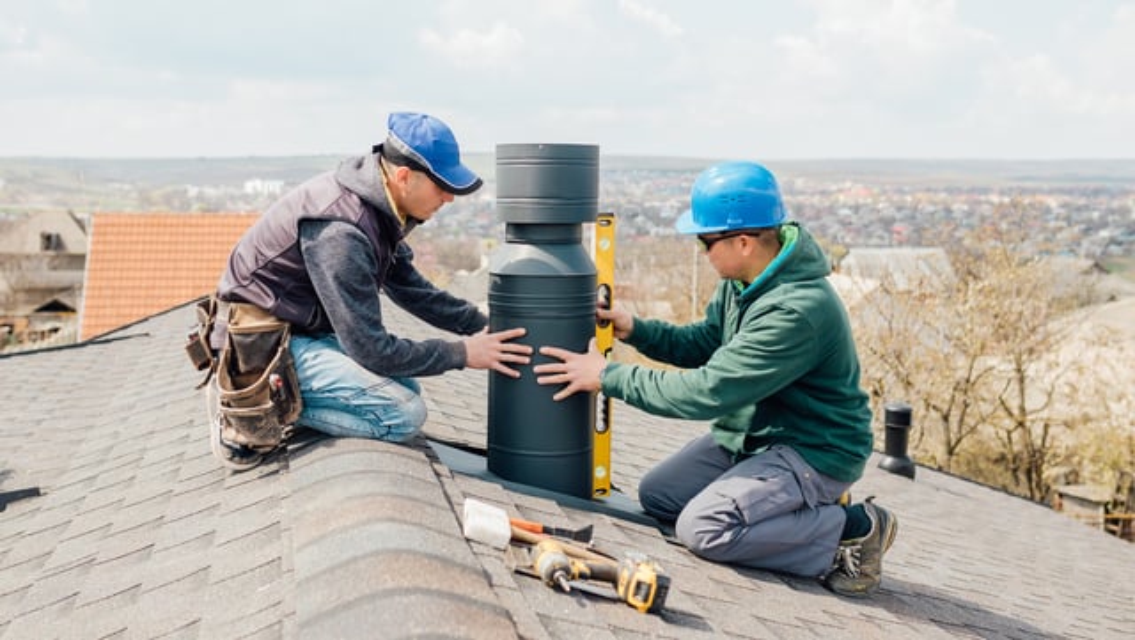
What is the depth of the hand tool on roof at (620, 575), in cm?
272.3
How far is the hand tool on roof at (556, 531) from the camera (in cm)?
315.4
